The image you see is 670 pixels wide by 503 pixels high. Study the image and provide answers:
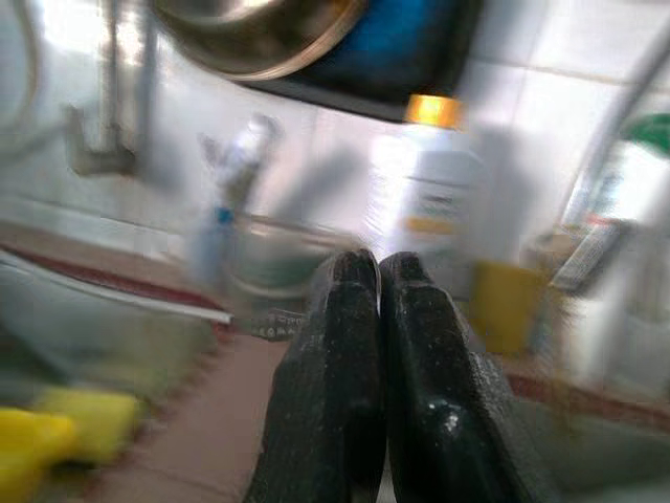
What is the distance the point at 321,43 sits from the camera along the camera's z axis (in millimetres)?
354

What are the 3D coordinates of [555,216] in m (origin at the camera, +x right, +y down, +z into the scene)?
(0.219, -0.027, 0.415)

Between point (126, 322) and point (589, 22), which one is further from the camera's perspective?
point (126, 322)

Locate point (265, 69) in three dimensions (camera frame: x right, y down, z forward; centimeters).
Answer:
(-6.4, -15.8, 38.0)

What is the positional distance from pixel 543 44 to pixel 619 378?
0.316 meters

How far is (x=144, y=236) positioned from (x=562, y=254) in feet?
1.486

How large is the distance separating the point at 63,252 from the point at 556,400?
540 mm

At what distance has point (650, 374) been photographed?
0.377 meters

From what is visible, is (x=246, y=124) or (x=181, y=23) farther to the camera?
(x=246, y=124)

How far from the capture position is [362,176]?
1.441 ft

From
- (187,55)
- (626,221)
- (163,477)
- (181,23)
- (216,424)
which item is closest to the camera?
(163,477)

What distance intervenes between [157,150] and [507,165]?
376 mm

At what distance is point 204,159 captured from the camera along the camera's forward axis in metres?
0.464

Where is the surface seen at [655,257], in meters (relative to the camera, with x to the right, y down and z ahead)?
(0.269, 0.012, 0.349)

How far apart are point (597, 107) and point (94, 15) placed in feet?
1.703

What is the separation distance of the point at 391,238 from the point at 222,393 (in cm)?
17.5

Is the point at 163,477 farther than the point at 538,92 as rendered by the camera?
No

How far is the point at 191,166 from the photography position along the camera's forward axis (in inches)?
18.47

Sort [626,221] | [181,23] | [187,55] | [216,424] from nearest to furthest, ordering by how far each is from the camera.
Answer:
[216,424]
[626,221]
[181,23]
[187,55]

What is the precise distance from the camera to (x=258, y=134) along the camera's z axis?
0.362 meters

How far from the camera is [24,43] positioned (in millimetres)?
467

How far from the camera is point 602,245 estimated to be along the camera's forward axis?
1.096ft

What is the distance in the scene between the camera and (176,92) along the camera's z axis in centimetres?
45.2
